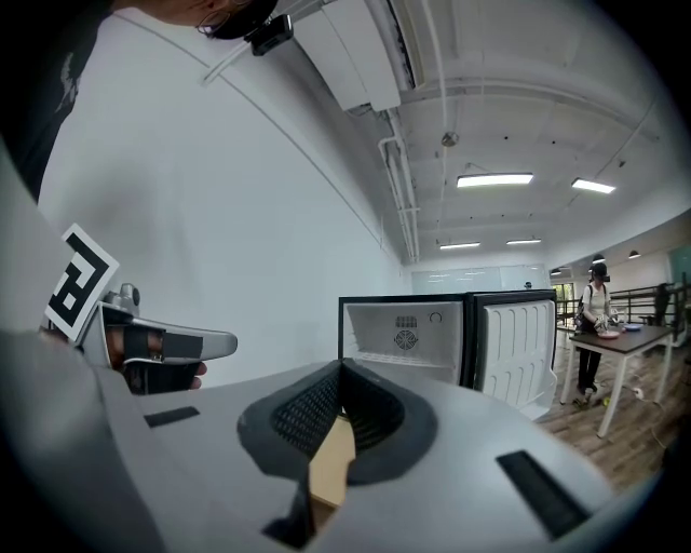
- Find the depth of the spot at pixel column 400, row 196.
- 2.065 m.
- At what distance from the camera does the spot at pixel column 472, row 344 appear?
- 0.319 m.
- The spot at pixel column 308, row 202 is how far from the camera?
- 0.881 m.
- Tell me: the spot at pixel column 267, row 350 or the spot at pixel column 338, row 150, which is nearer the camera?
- The spot at pixel column 267, row 350.
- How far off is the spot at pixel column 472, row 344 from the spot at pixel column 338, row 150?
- 1.693 m.
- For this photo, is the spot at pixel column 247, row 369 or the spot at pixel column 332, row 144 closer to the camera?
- The spot at pixel column 247, row 369.
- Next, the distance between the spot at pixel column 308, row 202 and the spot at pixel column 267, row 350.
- 0.789 m.
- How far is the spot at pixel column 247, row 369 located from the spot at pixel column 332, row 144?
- 1.660 m.
